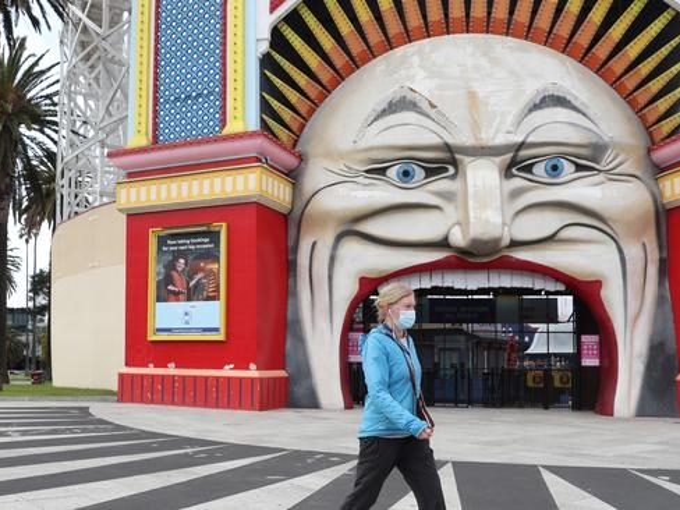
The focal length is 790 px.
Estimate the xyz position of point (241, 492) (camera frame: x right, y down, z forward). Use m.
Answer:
(-0.88, 2.13, 7.08)

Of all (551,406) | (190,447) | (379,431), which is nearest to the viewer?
(379,431)

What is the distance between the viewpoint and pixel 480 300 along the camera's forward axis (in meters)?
23.4

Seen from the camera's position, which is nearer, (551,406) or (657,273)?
(657,273)

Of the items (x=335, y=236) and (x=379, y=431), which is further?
(x=335, y=236)

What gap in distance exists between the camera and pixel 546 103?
17.8m

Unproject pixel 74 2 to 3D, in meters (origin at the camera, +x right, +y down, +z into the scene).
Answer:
(-10.26, -9.78, 30.22)

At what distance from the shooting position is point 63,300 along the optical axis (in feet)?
87.9

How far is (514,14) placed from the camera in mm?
18460

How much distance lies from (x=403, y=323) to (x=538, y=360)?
20575 mm

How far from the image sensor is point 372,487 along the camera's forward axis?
480 centimetres

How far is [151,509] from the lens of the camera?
6.24 metres

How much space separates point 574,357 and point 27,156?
919 inches

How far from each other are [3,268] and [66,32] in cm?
964

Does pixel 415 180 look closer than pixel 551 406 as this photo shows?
Yes

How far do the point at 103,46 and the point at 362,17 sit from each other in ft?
45.2

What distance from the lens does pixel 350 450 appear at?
1028cm

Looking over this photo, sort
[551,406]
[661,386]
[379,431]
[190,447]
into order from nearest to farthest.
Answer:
1. [379,431]
2. [190,447]
3. [661,386]
4. [551,406]

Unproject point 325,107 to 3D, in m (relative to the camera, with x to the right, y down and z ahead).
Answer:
(-0.35, -3.51, 18.92)

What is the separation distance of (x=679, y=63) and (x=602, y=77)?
5.29ft

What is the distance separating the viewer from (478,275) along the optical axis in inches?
732

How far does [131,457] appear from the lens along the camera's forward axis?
914cm

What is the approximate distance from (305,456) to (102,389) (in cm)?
1651
